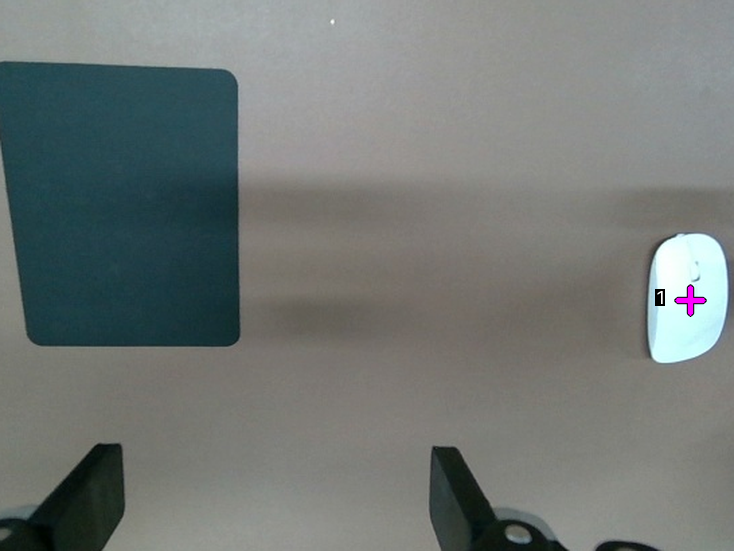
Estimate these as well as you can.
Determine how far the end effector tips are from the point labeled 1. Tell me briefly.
My estimate: 40.0 centimeters.
